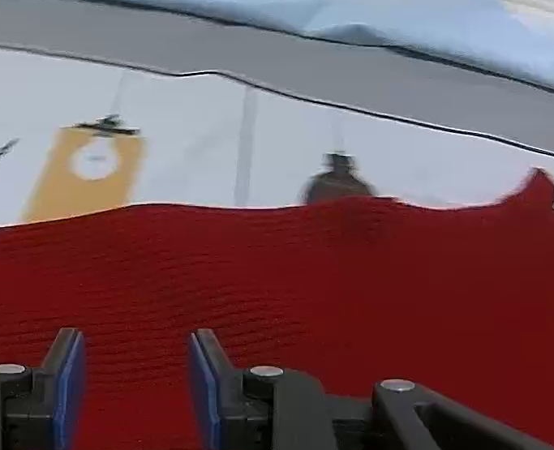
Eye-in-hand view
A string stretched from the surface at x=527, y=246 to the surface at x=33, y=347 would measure 31.9 centimeters.
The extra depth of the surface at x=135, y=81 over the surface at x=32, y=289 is 14.8 centimeters.
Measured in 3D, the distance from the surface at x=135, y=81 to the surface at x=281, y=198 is 15.1 centimeters.
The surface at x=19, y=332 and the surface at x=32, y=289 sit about 2.7 centimeters from each other.
